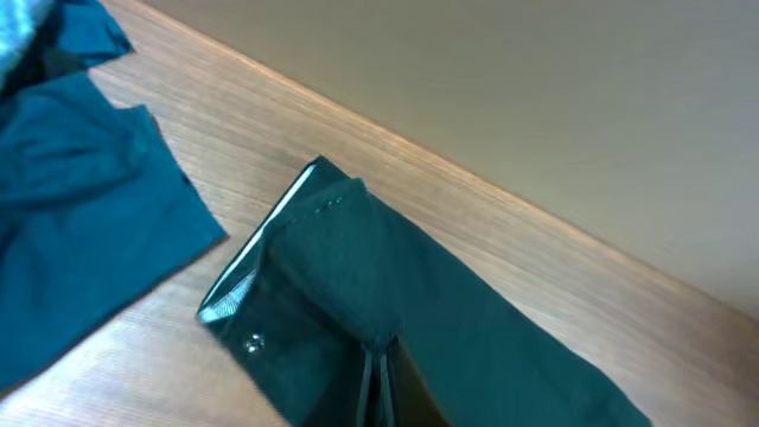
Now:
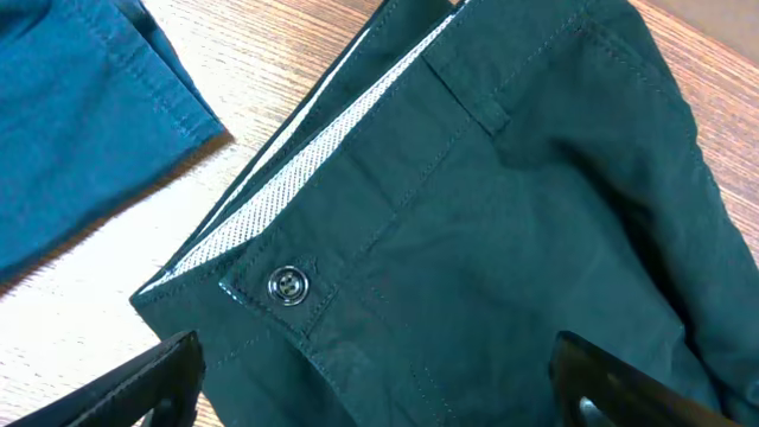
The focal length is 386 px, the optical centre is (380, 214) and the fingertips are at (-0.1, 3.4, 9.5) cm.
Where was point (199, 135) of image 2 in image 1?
[215, 236]
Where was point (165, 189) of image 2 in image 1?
[195, 264]
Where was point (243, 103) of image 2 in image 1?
[233, 218]
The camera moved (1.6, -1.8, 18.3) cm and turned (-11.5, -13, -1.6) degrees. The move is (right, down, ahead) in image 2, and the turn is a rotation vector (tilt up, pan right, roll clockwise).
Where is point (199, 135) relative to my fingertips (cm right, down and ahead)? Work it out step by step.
In image 1: (215, 236)
Lens distortion: small
Without the rotation = (215, 236) rotated by (11.5, 13, 1.6) degrees = (311, 156)
Disparity in x = 311 - 199 = 112 px
Pixels from centre = 311 - 380 = -69 px
Depth = (focal length · move right - pixels from centre · move ahead) / disparity = (386 · 1.6 - (-69) · 18.3) / 112 = (617.6 - (-1262.7)) / 112 = 1880.3 / 112 = 16.8 cm
Right of the camera = (x - centre x) · depth / focal length = (199 - 380) · 16.8 / 386 = -7.9 cm
Down from the camera = (y - centre y) · depth / focal length = (135 - 214) · 16.8 / 386 = -3.4 cm
From the fingertips = (right, down, depth) - fingertips = (-7.9, -3.4, 16.8) - (-0.1, 3.4, 9.5) = (-7.8, -6.8, 7.3) cm
If I closed now, would that point be between the fingertips? no
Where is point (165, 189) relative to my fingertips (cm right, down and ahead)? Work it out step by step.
In image 1: (195, 264)
Lens distortion: small
Without the rotation = (195, 264) rotated by (11.5, 13, 1.6) degrees = (294, 181)
Disparity in x = 294 - 165 = 129 px
Pixels from centre = 294 - 380 = -86 px
Depth = (focal length · move right - pixels from centre · move ahead) / disparity = (386 · 1.6 - (-86) · 18.3) / 129 = (617.6 - (-1573.8)) / 129 = 2191.4 / 129 = 17.0 cm
Right of the camera = (x - centre x) · depth / focal length = (165 - 380) · 17.0 / 386 = -9.5 cm
Down from the camera = (y - centre y) · depth / focal length = (189 - 214) · 17.0 / 386 = -1.1 cm
From the fingertips = (right, down, depth) - fingertips = (-9.5, -1.1, 17.0) - (-0.1, 3.4, 9.5) = (-9.4, -4.5, 7.5) cm
If I closed now, would that point be between the fingertips? no
